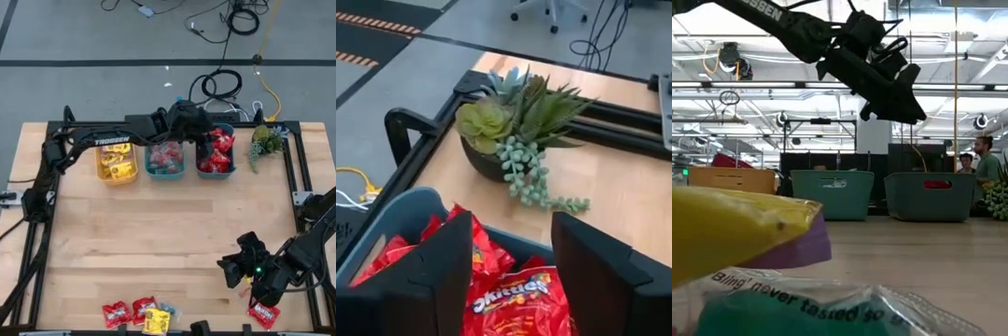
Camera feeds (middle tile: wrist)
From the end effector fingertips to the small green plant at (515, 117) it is 0.21 meters.
